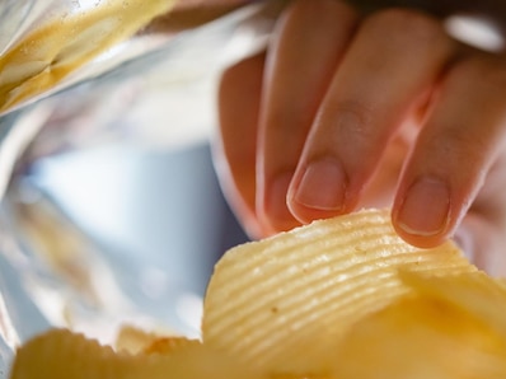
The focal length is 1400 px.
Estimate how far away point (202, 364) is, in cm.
24.3
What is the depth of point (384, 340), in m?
0.251
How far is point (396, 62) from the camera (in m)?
0.390
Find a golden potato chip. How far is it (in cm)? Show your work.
Location: (312, 285)
Opposite edges: (202, 323), (451, 244)
Apparent span = √((451 − 202)² + (323 − 244)²) = 261 px
True span ≈ 5.0 cm
Distance = focal length × true span ÷ apparent span = 1400 × 5.0 ÷ 261 = 26.8 cm
